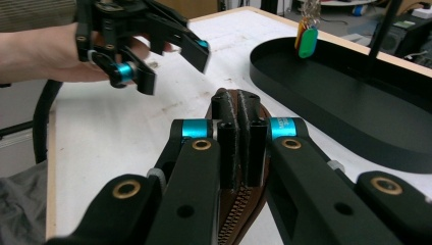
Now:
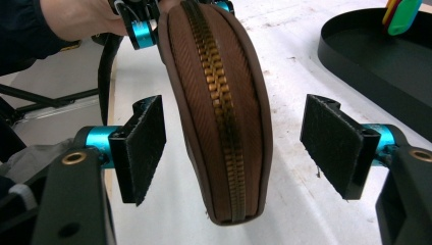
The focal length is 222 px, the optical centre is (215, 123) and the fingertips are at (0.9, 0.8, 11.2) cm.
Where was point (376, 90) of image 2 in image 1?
[294, 102]
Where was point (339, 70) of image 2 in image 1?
[266, 88]
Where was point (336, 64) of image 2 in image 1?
[264, 83]
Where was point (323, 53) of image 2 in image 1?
[253, 74]
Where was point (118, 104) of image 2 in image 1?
[60, 134]
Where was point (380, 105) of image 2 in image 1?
[299, 115]
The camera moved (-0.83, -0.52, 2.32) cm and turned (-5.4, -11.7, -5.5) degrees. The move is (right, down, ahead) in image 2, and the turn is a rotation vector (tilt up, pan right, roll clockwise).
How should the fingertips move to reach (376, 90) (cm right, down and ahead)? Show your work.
Same point in image 1: (294, 102)
Lens distortion: small
With the camera's turn undone = (294, 102) rotated by (5.4, 11.7, 5.5) degrees = (354, 88)
Disparity in x = 354 - 376 = -22 px
Pixels from centre = 354 - 215 = 139 px
Depth = (focal length * move right - pixels from centre * move ahead) / disparity = (222 * (-0.83) - 139 * 2.32) / (-22) = (-184.26 - 322.48) / (-22) = -506.74 / (-22) = 23.0 cm
Right of the camera: about 16.9 cm
Down from the camera: about -3.4 cm
From the fingertips = (right, down, depth) - fingertips = (16.9, -3.4, 23.0) - (0.9, 0.8, 11.2) = (16.0, -4.2, 11.8) cm
Would the fingertips close on that exact spot? no
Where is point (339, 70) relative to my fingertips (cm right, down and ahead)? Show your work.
Same point in image 1: (266, 88)
Lens distortion: small
With the camera's turn undone = (266, 88) rotated by (5.4, 11.7, 5.5) degrees = (323, 71)
Disparity in x = 323 - 339 = -16 px
Pixels from centre = 323 - 215 = 108 px
Depth = (focal length * move right - pixels from centre * move ahead) / disparity = (222 * (-0.83) - 108 * 2.32) / (-16) = (-184.26 - 250.56) / (-16) = -434.82 / (-16) = 27.2 cm
Right of the camera: about 15.4 cm
Down from the camera: about -6.4 cm
From the fingertips = (right, down, depth) - fingertips = (15.4, -6.4, 27.2) - (0.9, 0.8, 11.2) = (14.5, -7.2, 16.0) cm
Would the fingertips close on that exact spot? no
